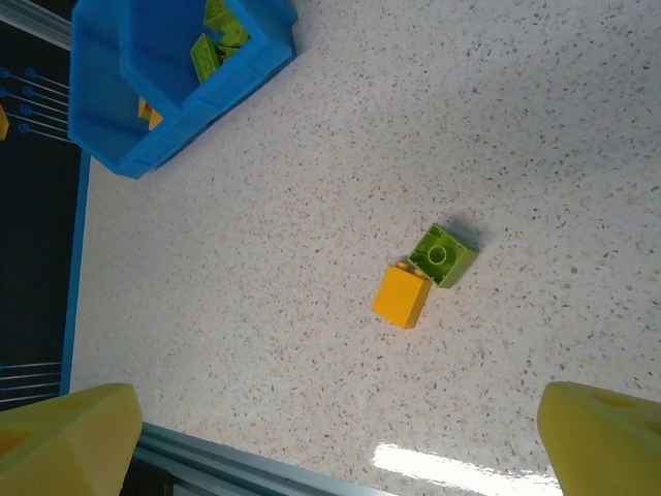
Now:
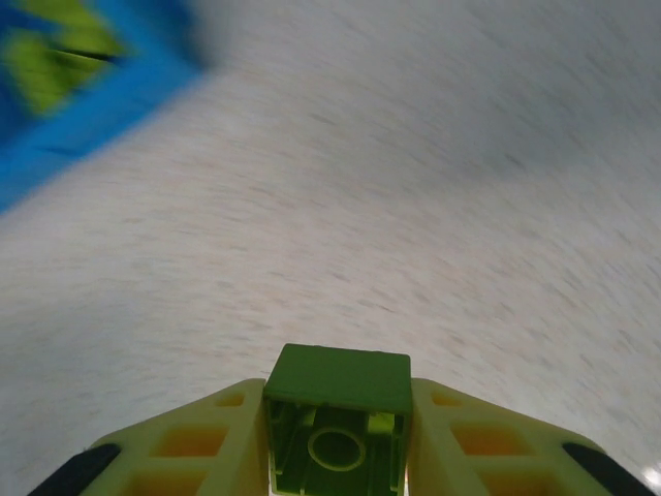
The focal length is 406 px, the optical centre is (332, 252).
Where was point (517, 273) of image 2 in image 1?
[465, 166]
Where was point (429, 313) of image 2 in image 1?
[406, 198]
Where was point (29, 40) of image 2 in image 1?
[203, 41]
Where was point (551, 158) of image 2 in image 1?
[495, 84]
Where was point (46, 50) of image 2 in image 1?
[211, 46]
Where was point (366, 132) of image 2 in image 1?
[383, 80]
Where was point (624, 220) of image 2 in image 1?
[539, 122]
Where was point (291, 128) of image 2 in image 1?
[340, 82]
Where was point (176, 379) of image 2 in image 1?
[255, 252]
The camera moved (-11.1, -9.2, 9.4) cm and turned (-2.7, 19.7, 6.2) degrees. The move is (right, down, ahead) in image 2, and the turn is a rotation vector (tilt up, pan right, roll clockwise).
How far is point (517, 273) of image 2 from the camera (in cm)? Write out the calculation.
In image 1: (465, 166)
Lens distortion: small
Corrected for the turn = (465, 166) rotated by (2.7, -19.7, -6.2) degrees = (311, 144)
Parallax in x = 311 − 517 = -206 px
Pixels from centre = 311 − 332 = -21 px
Depth = (focal length × move right − pixels from centre × move ahead) / parallax = (406 × (-11.1) − (-21) × 9.4) / (-206) = (-4506.6 − (-197.4)) / (-206) = -4309.2 / (-206) = 20.9 cm
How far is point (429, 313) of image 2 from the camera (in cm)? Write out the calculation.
In image 1: (406, 198)
Lens distortion: small
Corrected for the turn = (406, 198) rotated by (2.7, -19.7, -6.2) degrees = (258, 178)
Parallax in x = 258 − 429 = -171 px
Pixels from centre = 258 − 332 = -74 px
Depth = (focal length × move right − pixels from centre × move ahead) / parallax = (406 × (-11.1) − (-74) × 9.4) / (-171) = (-4506.6 − (-695.6)) / (-171) = -3811 / (-171) = 22.3 cm
